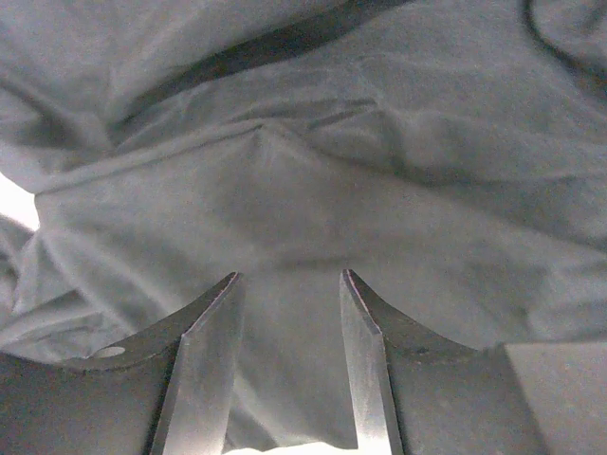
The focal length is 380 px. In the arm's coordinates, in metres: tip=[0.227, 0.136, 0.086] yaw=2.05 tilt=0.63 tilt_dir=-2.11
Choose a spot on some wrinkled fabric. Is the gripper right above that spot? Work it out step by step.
Wrinkled fabric: pixel (303, 171)
Where the gripper would land: (321, 246)
Offset right in the picture ~ -0.007 m
Offset up in the picture ~ 0.037 m
Picture right, in the arm's axes = (cos(yaw), sin(yaw)) = (cos(2.05), sin(2.05)) = (-0.461, 0.887)
Picture up, in the arm's axes = (-sin(yaw), cos(yaw)) = (-0.887, -0.461)
Move = offset right * picture right + offset up * picture up = -0.007 * (-0.461, 0.887) + 0.037 * (-0.887, -0.461) = (-0.030, -0.023) m
Target = tip + move = (0.227, 0.136) + (-0.030, -0.023) = (0.197, 0.113) m
Distance to move = sqrt((-0.030)**2 + (-0.023)**2) = 0.038 m
Lined up (within 0.02 m)? 0.038 >= 0.02, so no
